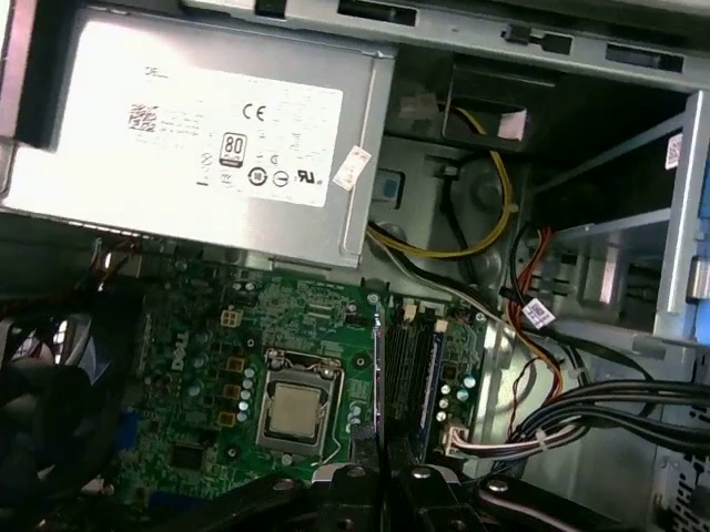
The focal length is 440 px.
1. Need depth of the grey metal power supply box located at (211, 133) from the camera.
Roughly 15.6 cm from the viewpoint.
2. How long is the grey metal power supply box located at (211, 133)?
Best guess, 11.4 cm.
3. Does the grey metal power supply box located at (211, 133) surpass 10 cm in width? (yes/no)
no
